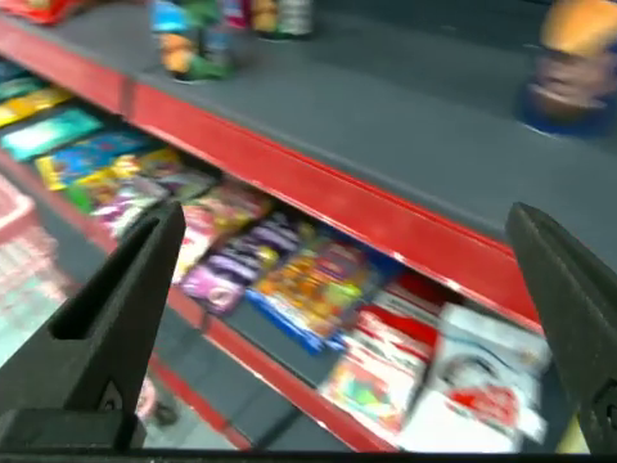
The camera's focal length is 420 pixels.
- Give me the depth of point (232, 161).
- 0.359 m from the camera.
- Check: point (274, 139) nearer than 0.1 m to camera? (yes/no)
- no
